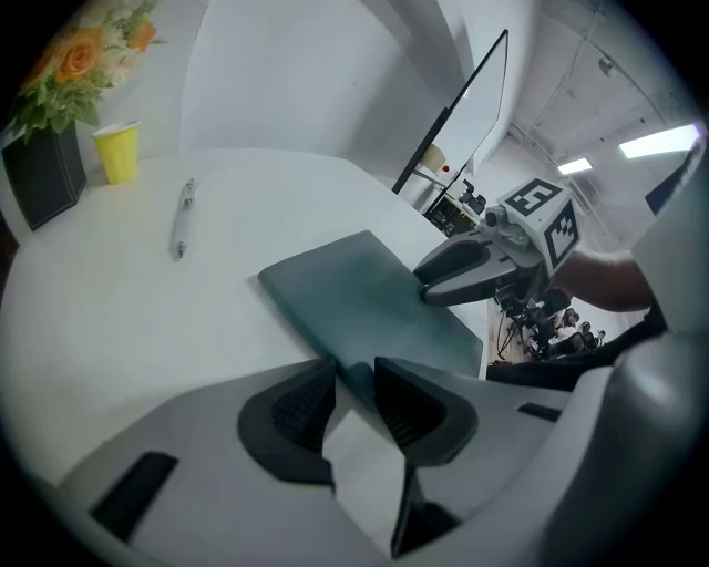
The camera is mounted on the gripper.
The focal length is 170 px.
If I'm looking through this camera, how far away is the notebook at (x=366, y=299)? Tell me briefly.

I'd estimate 139 mm.

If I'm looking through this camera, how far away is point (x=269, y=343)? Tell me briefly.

I'd estimate 103 mm.

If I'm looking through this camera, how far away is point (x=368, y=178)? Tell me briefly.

I'd estimate 475 mm.

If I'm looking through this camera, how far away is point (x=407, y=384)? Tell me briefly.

I'd estimate 69 mm.

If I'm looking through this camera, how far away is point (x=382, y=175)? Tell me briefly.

I'd estimate 1113 mm.

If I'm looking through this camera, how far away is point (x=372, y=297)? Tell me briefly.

I'd estimate 142 mm.

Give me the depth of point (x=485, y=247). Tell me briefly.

Point (x=485, y=247) sits about 159 mm away.

